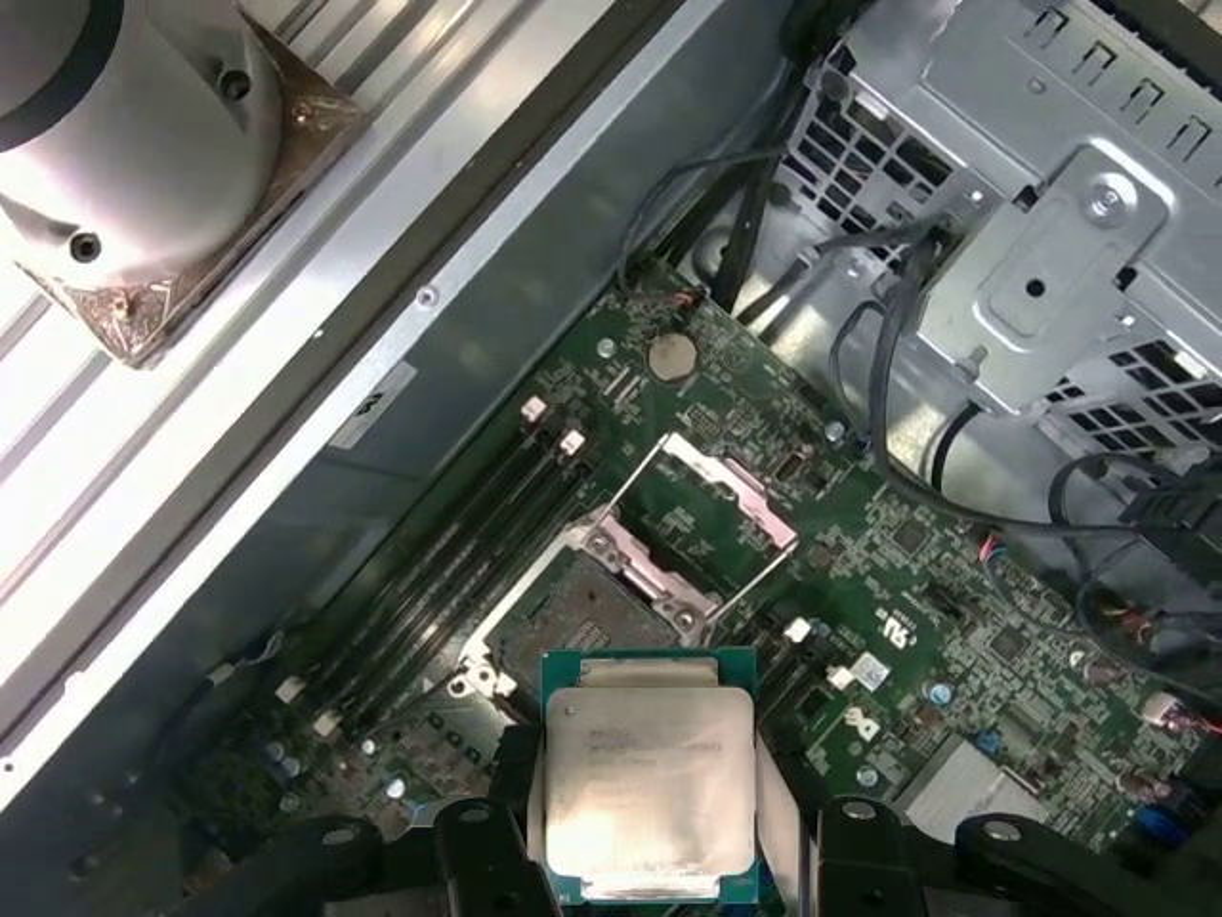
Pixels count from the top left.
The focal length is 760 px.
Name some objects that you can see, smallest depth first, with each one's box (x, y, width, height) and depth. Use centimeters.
- black cable: [737, 220, 201, 105], 27.9 cm
- black cable: [615, 145, 172, 151], 28.3 cm
- black cable: [143, 619, 168, 155], 28.9 cm
- black cable: [1075, 541, 147, 170], 29.6 cm
- black cable: [1048, 453, 130, 130], 29.9 cm
- black cable: [655, 69, 151, 197], 30.3 cm
- green computer motherboard: [174, 292, 1019, 566], 30.8 cm
- black cable: [930, 401, 53, 92], 31.8 cm
- black cable: [710, 67, 98, 244], 32.8 cm

